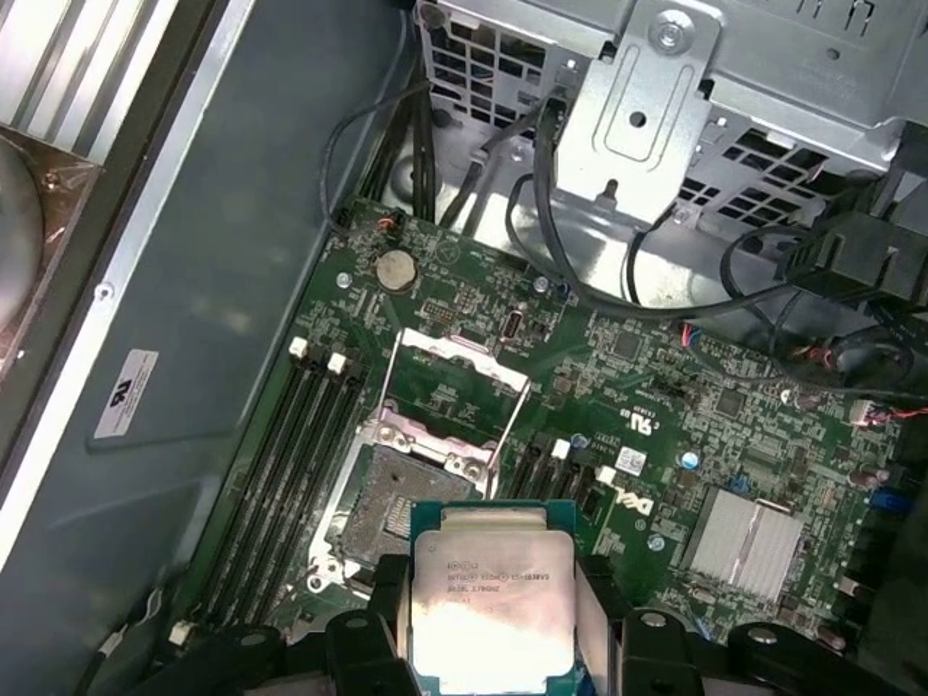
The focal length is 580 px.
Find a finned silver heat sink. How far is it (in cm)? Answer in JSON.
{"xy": [743, 544], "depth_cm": 27.3}
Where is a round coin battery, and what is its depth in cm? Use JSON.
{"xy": [393, 267], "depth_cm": 29.0}
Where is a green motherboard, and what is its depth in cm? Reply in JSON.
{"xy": [653, 393], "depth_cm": 28.9}
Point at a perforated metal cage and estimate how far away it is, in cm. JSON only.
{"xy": [489, 70], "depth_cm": 25.5}
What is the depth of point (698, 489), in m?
0.285
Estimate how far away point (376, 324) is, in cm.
29.4
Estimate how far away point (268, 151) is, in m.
0.200
